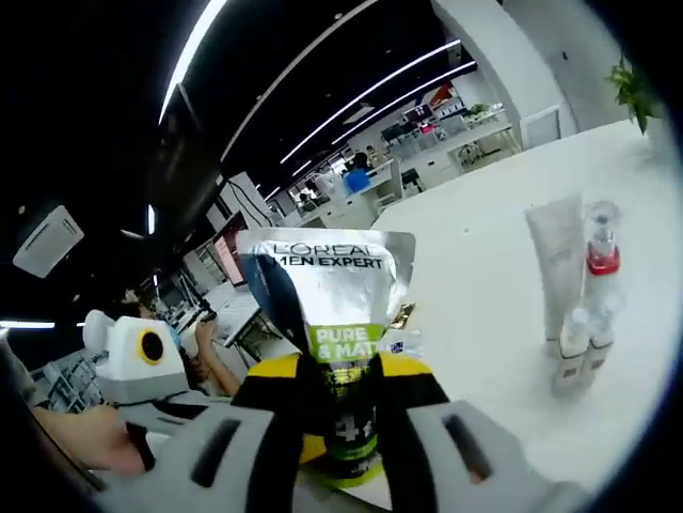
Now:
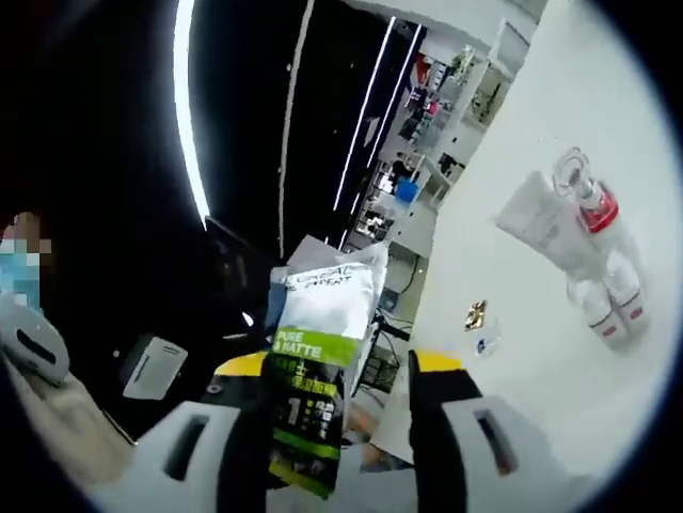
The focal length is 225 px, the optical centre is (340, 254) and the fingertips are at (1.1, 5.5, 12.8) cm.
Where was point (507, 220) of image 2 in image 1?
[538, 217]
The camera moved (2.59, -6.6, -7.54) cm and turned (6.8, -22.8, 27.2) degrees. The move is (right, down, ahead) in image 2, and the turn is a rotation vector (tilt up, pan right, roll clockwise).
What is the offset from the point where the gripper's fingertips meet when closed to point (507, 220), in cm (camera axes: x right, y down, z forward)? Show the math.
Match in image 1: (538, 217)
Lens distortion: too large to triangulate
Depth ~ 13.8 cm
Right of the camera ~ 13.1 cm
Down from the camera ~ -2.7 cm
From the fingertips = (right, down, depth) - fingertips = (13.1, -2.7, 13.8) - (1.1, 5.5, 12.8) = (12.0, -8.2, 1.0) cm
Between the fingers? no
